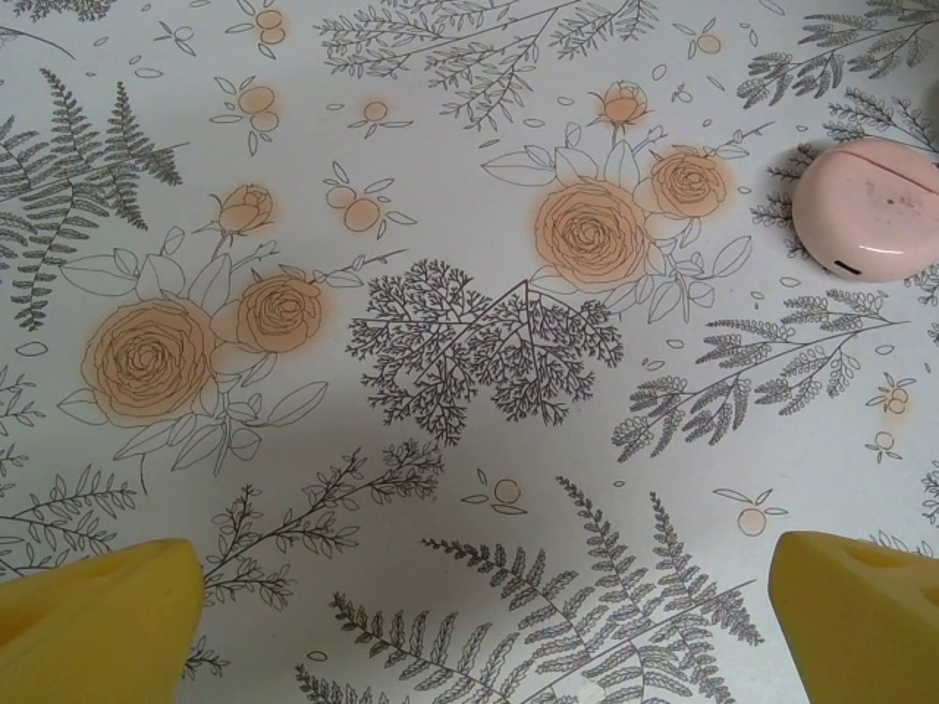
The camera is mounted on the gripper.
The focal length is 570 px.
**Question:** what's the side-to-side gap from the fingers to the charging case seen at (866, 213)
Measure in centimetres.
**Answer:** 12.1 cm right

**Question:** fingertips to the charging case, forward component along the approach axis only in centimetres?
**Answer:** About 11.0 cm

